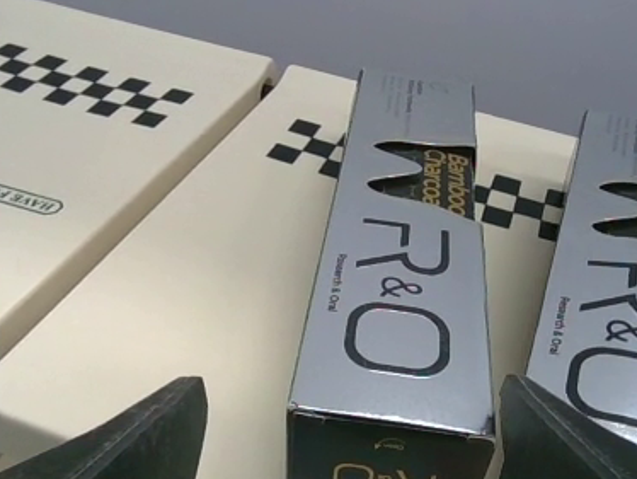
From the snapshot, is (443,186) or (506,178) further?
(506,178)

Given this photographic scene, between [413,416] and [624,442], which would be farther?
[413,416]

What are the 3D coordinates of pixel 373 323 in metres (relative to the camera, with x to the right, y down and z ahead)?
(0.014, 0.021, 0.166)

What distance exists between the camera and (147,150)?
0.30 m

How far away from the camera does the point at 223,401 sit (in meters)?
0.19

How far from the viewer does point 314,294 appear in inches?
6.79

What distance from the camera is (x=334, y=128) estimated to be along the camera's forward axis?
32.3 centimetres

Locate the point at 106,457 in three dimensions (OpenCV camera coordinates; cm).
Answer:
(-3.1, 3.2, 9.6)

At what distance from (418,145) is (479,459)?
125 mm

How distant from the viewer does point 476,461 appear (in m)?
0.15

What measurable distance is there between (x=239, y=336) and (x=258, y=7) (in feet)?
0.95

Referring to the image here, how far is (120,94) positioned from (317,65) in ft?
0.50

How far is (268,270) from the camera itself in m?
0.24

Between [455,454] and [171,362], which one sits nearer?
[455,454]

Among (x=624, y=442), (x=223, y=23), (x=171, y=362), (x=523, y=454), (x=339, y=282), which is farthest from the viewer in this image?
(x=223, y=23)

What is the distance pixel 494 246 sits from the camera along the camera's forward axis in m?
0.27

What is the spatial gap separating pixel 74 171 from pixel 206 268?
0.274 feet

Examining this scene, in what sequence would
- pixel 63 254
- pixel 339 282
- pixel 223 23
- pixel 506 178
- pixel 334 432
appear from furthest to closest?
pixel 223 23 > pixel 506 178 > pixel 63 254 > pixel 339 282 > pixel 334 432

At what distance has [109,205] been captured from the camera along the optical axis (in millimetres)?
266

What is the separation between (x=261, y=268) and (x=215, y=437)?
7.4 cm

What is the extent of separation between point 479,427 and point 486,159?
193mm

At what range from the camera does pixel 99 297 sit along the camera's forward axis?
8.83 inches

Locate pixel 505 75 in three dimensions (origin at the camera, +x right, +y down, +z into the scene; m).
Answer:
(0.113, -0.098, 0.409)
